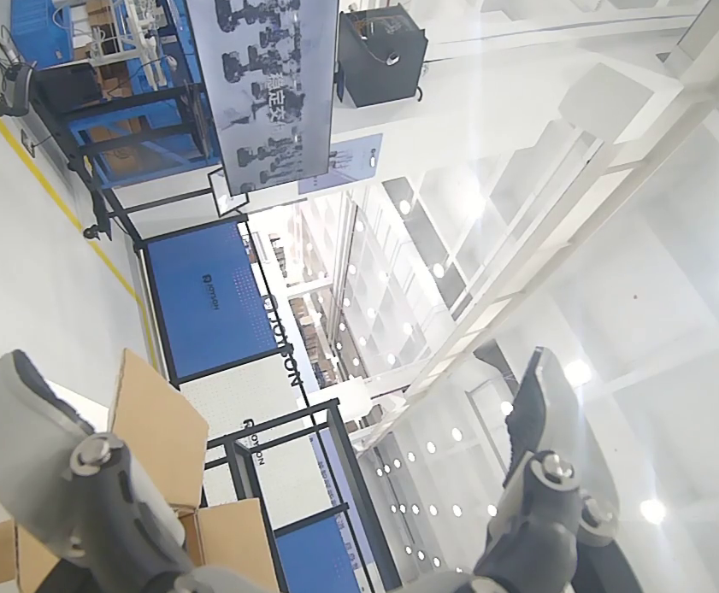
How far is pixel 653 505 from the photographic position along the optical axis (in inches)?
164.73

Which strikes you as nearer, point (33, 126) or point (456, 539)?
point (33, 126)

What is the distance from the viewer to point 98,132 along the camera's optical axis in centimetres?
265.6

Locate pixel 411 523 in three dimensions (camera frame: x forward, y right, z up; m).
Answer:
(5.745, 0.777, -3.321)

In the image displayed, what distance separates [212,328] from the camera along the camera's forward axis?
3488mm

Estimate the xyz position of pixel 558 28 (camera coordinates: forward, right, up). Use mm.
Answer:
(2971, 1372, 1845)

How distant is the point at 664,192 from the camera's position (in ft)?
12.973

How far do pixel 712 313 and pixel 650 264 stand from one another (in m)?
0.694

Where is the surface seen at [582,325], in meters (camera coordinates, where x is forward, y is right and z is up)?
(4.736, 2.532, -0.336)

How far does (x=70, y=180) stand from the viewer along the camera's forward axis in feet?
8.610

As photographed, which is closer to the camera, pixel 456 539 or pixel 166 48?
pixel 166 48

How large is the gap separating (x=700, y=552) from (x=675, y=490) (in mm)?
645

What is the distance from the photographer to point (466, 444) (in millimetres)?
5716

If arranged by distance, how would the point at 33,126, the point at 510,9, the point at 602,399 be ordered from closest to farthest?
the point at 33,126
the point at 510,9
the point at 602,399

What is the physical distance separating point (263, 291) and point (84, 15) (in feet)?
7.490

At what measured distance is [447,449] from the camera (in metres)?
5.911

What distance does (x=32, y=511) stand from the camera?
2.76 inches

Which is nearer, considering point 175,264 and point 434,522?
point 175,264

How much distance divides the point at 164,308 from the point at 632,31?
4.135 m

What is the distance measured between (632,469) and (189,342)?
4.779 meters

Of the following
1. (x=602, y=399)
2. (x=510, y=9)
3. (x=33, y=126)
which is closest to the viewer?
(x=33, y=126)

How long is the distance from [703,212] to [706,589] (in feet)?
12.039

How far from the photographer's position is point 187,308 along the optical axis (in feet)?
11.656
